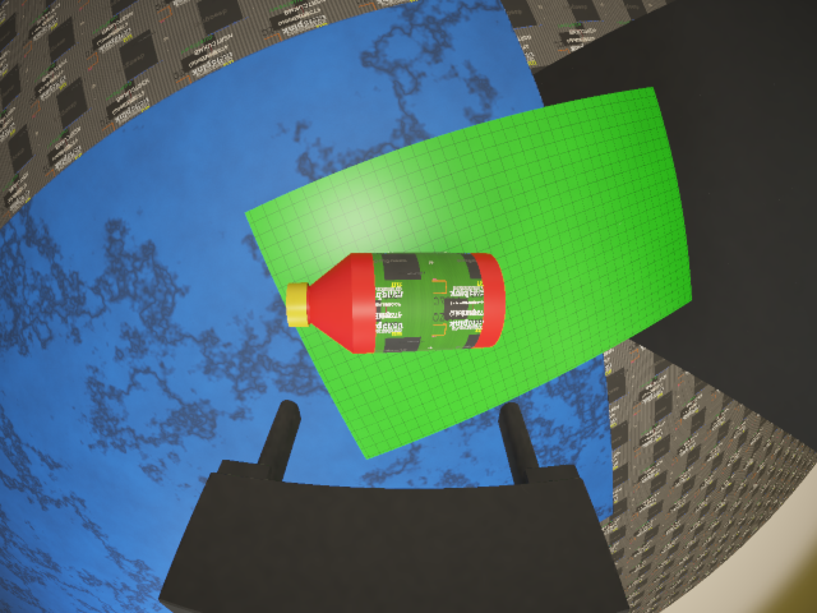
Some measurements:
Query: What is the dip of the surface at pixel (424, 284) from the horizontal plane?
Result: 33°
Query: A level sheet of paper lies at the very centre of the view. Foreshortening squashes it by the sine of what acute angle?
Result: 72°
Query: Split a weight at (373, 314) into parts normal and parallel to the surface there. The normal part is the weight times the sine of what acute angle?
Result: 87°
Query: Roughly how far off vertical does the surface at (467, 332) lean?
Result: 67°
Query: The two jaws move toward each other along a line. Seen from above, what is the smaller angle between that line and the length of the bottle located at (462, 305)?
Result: 1°
